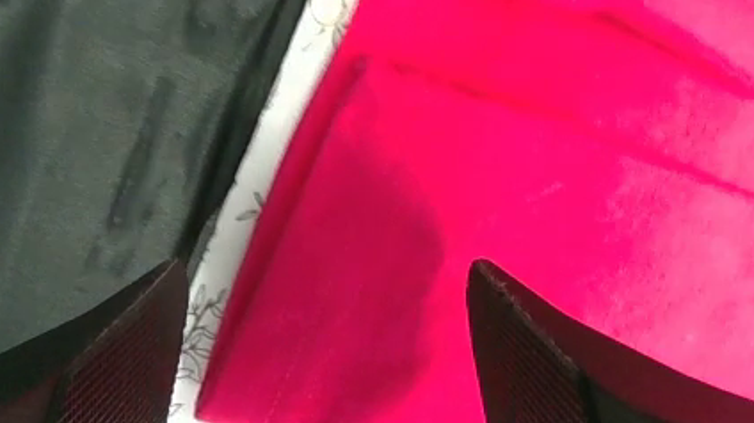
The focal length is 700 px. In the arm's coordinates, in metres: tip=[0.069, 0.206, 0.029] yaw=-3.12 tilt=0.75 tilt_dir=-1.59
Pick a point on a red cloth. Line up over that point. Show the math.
Red cloth: at (705, 231)
Spot straight below the gripper: (323, 260)
Error right in the image ≈ 0.090 m
Error up in the image ≈ 0.006 m
Image right, in the arm's axes = (cos(yaw), sin(yaw)) = (cos(-3.12), sin(-3.12)) = (-1.000, -0.022)
Image up, in the arm's axes = (-sin(yaw), cos(yaw)) = (0.022, -1.000)
Move = error right · image right + error up · image up = 0.090 · (-1.000, -0.022) + 0.006 · (0.022, -1.000) = (-0.090, -0.008) m
Target = tip + move = (0.069, 0.206) + (-0.090, -0.008) = (-0.021, 0.198) m
Distance to move = √((-0.090)² + (-0.008)²) = 0.090 m
Lined up already (within 0.02 m)? 0.090 ≥ 0.02, so no
